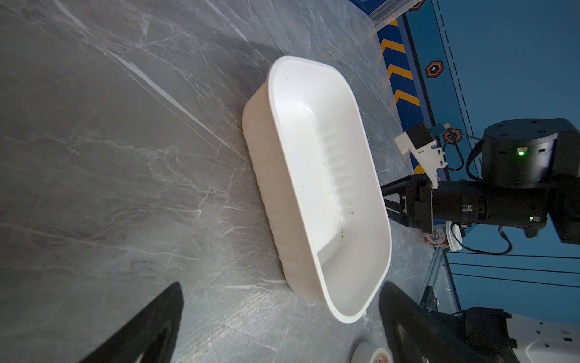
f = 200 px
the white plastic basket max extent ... 238mm.
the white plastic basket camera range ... 295mm.
